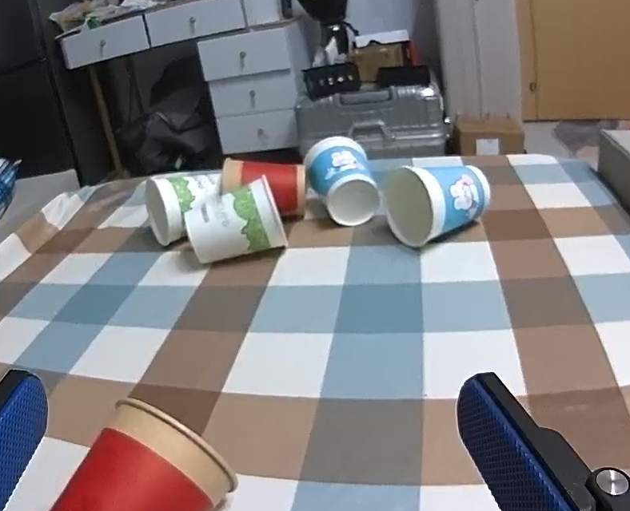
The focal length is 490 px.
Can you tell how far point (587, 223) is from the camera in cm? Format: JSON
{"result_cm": 42}
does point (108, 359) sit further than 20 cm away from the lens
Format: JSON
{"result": true}
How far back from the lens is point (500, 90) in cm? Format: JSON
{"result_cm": 155}
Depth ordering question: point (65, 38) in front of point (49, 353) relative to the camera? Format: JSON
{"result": false}
